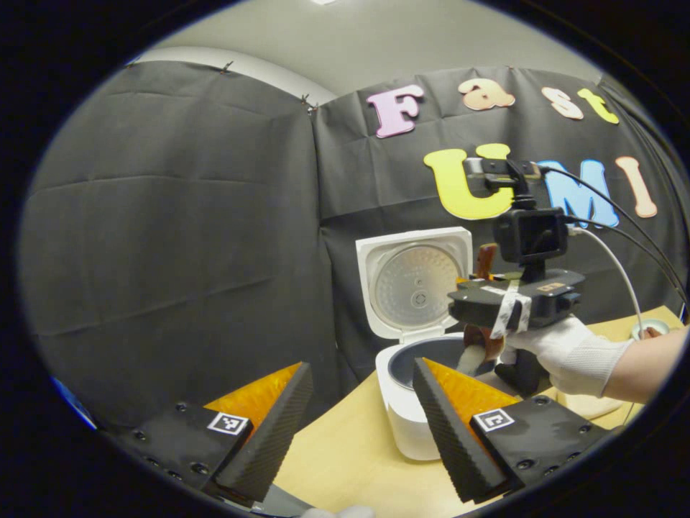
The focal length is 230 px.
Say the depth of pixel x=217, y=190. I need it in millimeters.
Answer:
Somewhere near 686mm.
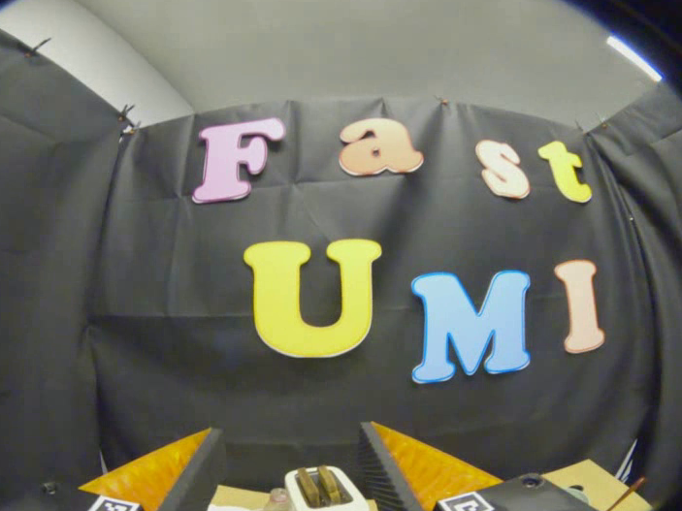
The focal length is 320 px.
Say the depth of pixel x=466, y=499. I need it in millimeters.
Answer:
Somewhere near 63mm.
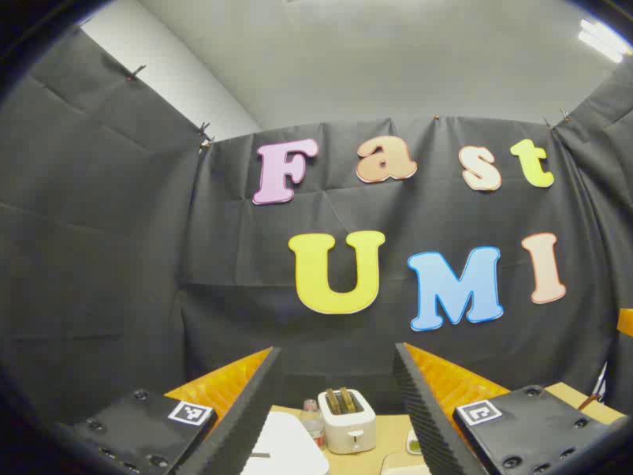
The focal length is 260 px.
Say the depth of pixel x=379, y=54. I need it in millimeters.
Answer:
Somewhere near 1677mm.
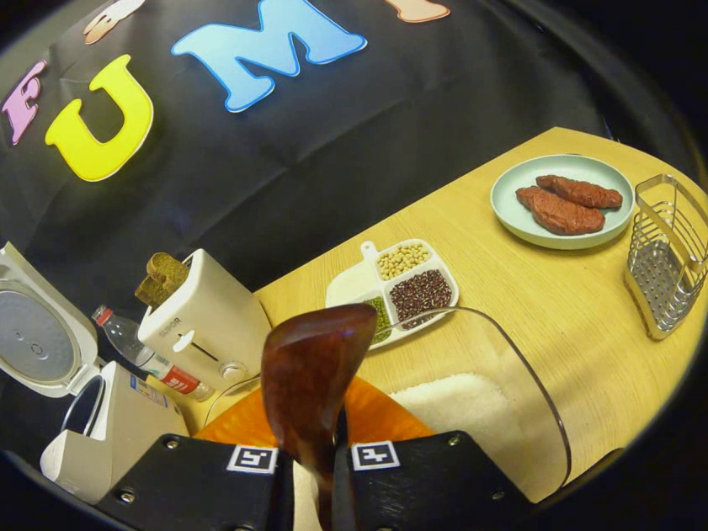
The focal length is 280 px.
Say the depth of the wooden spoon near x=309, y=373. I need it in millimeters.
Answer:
Somewhere near 65mm.
